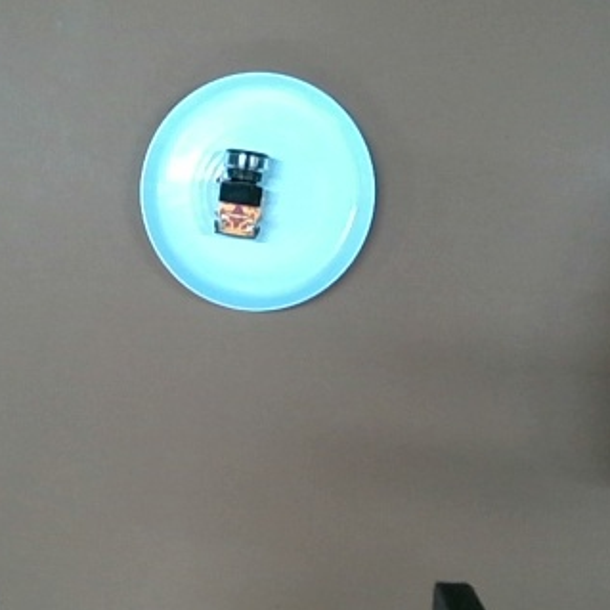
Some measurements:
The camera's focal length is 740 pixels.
Does the light blue plate at <312, 251> measure narrower than 9 cm?
[a] No [b] Yes
a
Imagine sliding the orange switch at <241, 196> to where the light blue plate at <312, 251> is: how far left/right, up/down and forward/back does it go, by the camera's axes?
[a] left by 5.6 cm; up by 4.0 cm; forward by 2.5 cm [b] right by 5.6 cm; up by 4.0 cm; forward by 2.5 cm [c] left by 5.6 cm; down by 4.0 cm; forward by 2.5 cm [d] right by 5.6 cm; down by 4.0 cm; forward by 2.5 cm
d
